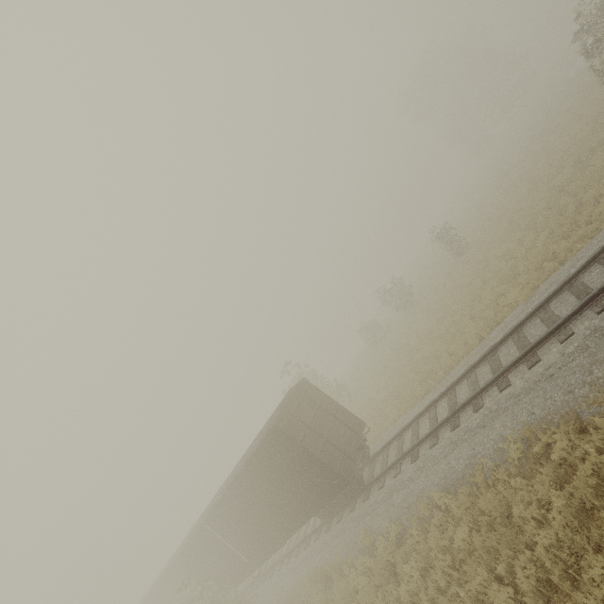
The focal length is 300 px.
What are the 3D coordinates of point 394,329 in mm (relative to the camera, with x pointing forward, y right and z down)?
(29953, 9220, 2761)

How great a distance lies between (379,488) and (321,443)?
2.73m

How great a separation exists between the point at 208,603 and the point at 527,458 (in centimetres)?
1746

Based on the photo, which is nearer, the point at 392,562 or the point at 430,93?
the point at 392,562

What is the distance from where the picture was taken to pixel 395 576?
9.09m

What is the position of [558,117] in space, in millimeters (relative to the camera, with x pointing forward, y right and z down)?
(23875, 20256, -14586)

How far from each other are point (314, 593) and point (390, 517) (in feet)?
16.8

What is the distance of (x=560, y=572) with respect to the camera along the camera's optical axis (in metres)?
5.20

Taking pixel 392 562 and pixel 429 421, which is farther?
pixel 429 421

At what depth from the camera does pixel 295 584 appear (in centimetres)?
1366

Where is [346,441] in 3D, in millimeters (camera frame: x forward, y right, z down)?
(13039, 1935, 6010)

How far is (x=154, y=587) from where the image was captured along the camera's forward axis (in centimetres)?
2155

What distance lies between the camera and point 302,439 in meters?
12.0

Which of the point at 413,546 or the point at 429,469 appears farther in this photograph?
the point at 429,469

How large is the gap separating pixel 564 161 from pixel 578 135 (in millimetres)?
1927

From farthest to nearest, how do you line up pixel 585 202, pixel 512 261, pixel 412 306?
1. pixel 412 306
2. pixel 512 261
3. pixel 585 202

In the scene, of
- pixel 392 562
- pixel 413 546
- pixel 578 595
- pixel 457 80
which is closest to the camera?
pixel 578 595

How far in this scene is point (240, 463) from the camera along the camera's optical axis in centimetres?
1462

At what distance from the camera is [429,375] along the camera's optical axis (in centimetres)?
1556

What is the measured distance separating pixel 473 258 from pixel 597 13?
12.9 m
